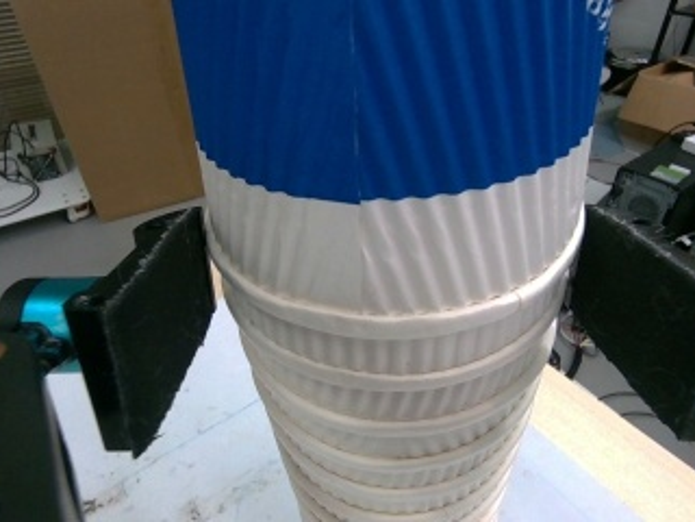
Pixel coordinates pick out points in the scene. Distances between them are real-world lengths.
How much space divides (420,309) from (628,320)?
43mm

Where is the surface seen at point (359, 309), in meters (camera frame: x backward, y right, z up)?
(-0.077, 0.002, -0.008)

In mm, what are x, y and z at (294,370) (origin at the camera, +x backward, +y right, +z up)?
(-92, -10, -21)

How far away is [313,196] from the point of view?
2.69 inches

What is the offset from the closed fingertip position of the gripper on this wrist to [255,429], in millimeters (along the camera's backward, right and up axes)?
(-242, -79, -120)

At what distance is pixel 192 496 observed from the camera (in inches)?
12.45

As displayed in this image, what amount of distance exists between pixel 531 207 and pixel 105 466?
14.29 inches

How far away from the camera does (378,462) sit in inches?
4.10

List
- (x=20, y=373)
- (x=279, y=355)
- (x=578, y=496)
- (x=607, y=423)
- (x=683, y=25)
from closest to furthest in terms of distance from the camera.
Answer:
(x=20, y=373), (x=279, y=355), (x=578, y=496), (x=607, y=423), (x=683, y=25)

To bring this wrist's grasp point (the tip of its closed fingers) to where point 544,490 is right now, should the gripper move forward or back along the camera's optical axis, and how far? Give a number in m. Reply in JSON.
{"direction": "forward", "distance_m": 0.200}

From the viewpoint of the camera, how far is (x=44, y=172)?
1817 mm

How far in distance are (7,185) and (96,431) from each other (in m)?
1.84

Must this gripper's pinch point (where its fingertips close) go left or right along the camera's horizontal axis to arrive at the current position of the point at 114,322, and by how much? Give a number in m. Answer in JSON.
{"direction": "left", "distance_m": 0.044}

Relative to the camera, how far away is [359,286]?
0.245 ft

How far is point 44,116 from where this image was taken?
2116 mm

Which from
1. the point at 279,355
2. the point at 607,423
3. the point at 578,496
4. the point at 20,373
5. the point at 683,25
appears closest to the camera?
the point at 20,373

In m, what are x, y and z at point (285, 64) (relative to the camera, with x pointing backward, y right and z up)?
(-0.060, -0.008, 0.025)

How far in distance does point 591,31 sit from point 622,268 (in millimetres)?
45

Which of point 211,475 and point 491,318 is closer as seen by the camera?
point 491,318

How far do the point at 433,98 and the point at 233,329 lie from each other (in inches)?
15.82

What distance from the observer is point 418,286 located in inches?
2.93

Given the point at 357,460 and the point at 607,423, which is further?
the point at 607,423

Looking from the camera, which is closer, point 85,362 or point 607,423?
point 85,362

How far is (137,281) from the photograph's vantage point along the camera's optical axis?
0.08 meters

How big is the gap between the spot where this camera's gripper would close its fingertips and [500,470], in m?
0.07

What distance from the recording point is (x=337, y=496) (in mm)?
125

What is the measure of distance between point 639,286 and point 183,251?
87mm
